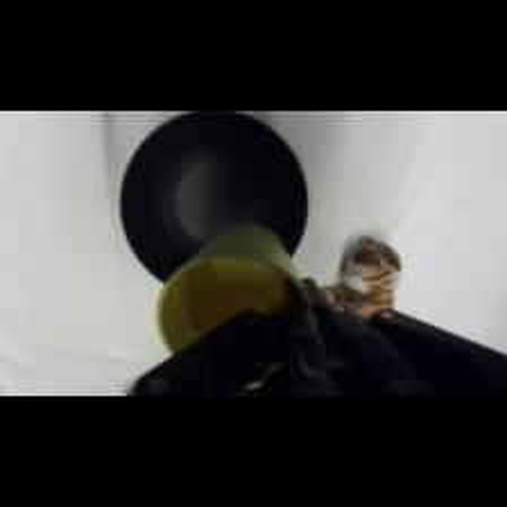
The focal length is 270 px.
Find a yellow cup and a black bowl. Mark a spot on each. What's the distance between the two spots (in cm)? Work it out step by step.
Yellow cup: pixel (227, 293), depth ≈ 20.2 cm
Black bowl: pixel (209, 193), depth ≈ 30.9 cm
Difference in the image plane ≈ 10.3 cm
Depth difference = 30.9 − 20.2 = 10.7 cm
Total distance = √(difference in the image plane² + depth difference²) = √(10.3² + 10.7²) = 14.9 cm
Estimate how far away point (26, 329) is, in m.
0.33
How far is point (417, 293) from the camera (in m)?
0.38
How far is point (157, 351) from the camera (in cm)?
36.2
